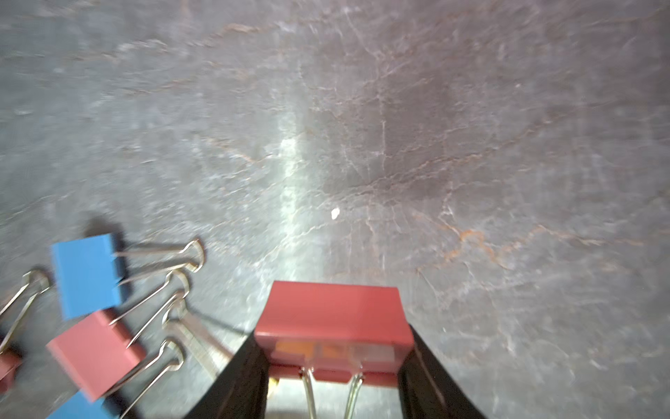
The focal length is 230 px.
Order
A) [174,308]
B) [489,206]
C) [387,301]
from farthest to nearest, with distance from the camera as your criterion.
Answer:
1. [174,308]
2. [489,206]
3. [387,301]

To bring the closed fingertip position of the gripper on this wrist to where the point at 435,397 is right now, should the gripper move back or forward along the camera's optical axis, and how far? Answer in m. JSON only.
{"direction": "back", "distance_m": 0.029}

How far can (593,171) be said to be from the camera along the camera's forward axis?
6.34 inches

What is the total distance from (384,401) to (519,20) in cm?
27.3

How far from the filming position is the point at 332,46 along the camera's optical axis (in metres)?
0.170

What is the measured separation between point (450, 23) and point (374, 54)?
55 millimetres

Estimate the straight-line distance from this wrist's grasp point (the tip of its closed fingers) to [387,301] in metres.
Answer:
0.027

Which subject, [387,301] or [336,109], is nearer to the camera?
[387,301]

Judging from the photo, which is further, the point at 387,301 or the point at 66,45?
the point at 66,45

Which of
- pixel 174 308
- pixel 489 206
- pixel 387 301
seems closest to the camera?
pixel 387 301

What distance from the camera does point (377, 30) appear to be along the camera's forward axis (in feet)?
0.549

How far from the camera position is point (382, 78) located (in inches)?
6.63

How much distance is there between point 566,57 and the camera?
159 mm

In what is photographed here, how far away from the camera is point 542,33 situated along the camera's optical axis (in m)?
0.160

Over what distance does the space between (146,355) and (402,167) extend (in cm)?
24.7

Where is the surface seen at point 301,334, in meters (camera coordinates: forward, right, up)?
(0.080, -0.010, -0.041)

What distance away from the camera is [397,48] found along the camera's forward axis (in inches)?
6.57

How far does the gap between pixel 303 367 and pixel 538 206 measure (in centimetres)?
18.3

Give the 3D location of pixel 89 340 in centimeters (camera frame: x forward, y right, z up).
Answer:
(18.0, -18.6, -9.6)

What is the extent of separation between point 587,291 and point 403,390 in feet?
0.567

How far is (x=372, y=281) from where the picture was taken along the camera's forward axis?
0.175 metres

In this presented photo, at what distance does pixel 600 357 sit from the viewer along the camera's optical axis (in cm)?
16.6

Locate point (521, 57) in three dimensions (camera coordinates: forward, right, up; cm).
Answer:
(16.1, 13.1, 9.6)

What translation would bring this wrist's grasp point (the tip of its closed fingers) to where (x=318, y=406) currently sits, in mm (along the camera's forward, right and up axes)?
(87, -10, -94)

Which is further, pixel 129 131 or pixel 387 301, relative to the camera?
pixel 129 131

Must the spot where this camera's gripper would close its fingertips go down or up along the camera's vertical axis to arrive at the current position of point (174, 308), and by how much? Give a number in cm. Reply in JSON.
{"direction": "down", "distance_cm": 2.5}

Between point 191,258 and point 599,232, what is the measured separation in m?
0.297
